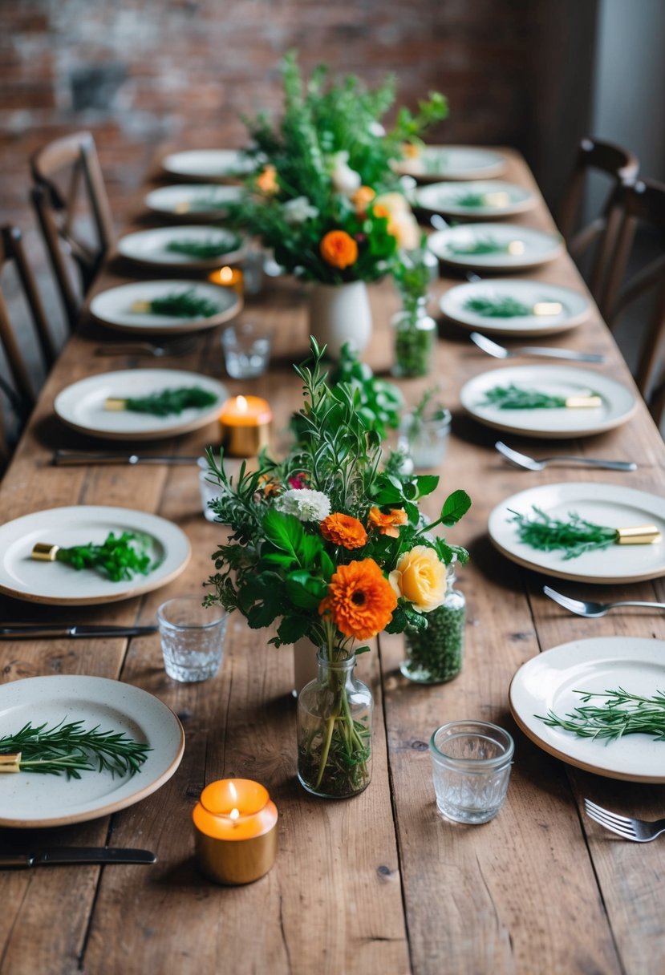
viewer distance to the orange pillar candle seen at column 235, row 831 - 4.3 ft
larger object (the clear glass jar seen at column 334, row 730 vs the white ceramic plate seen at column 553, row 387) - the white ceramic plate
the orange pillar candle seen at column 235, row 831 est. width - 0.2 ft
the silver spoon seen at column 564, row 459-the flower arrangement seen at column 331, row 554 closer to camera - the flower arrangement
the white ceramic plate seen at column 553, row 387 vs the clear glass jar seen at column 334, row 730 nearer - the clear glass jar
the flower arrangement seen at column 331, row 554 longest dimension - 1.2 ft
